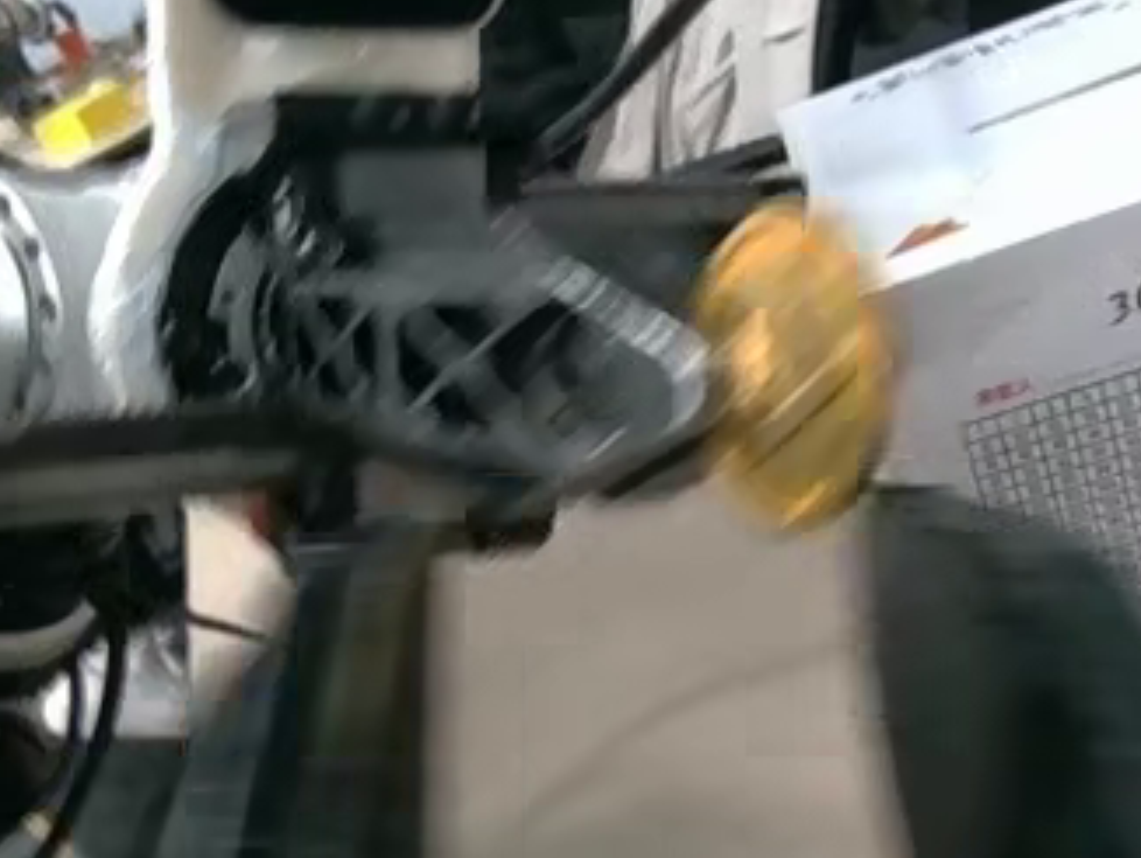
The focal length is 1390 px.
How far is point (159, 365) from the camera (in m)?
0.206
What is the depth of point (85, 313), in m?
0.281
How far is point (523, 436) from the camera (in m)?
0.135
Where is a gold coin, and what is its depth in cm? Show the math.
Location: (775, 320)
Edges: (777, 205), (817, 524)
Apparent size = √((817 − 777)² + (524 − 205)²) = 321 px
True size ≈ 2.8 cm
Distance = focal length × true size / apparent size = 1390 × 2.8 / 321 = 12.1 cm
